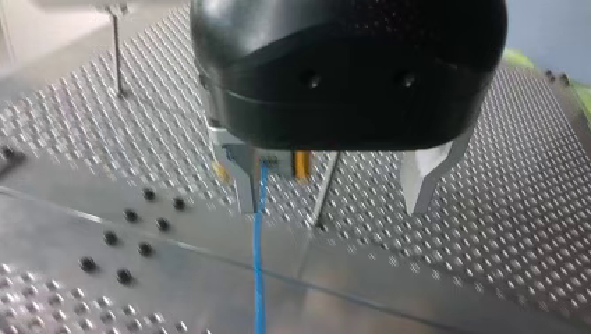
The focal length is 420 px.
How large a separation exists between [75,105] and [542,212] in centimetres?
55.7

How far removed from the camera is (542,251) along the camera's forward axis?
1.449ft

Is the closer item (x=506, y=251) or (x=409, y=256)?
(x=409, y=256)

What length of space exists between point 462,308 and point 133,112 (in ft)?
1.348

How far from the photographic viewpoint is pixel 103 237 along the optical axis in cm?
35.2

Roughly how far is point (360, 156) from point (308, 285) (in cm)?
21.1

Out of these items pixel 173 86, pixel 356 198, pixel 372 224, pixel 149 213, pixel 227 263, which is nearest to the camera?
pixel 227 263

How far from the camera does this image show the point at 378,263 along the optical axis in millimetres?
386

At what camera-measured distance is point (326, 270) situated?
1.212ft

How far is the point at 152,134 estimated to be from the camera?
0.477 m

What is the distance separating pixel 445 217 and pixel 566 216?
162 mm

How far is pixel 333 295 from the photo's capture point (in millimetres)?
350

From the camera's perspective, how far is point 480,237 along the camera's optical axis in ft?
1.445

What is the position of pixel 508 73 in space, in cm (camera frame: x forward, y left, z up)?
(84.1, -41.3, 20.4)

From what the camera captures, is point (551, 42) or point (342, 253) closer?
point (342, 253)

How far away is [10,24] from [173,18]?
1373 mm

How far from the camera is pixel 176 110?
20.59 inches

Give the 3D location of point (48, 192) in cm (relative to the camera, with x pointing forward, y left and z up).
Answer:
(38.0, 22.4, -1.5)

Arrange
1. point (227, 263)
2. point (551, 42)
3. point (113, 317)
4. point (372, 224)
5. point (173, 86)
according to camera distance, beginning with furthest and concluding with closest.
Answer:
point (551, 42) → point (173, 86) → point (372, 224) → point (227, 263) → point (113, 317)

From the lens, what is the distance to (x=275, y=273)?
0.356m

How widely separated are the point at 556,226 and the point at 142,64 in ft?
1.856

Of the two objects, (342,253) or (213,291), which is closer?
(213,291)

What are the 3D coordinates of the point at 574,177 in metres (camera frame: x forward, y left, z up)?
(0.572, -0.371, -0.002)
